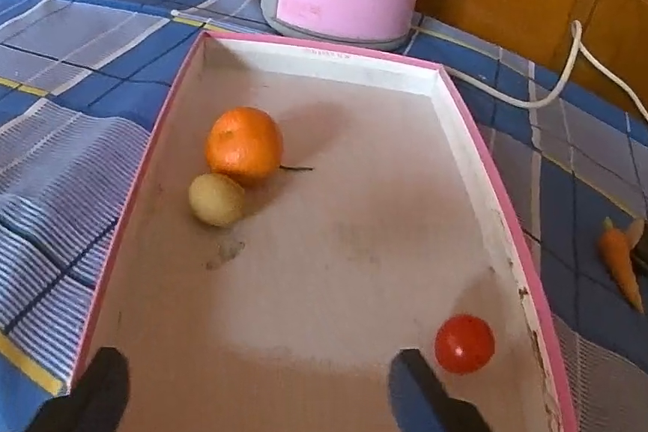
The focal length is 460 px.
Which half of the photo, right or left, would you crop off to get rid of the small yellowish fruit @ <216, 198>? Left
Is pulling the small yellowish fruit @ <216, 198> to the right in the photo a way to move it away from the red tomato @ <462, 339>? No
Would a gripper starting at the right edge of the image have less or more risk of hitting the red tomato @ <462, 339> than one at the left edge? More
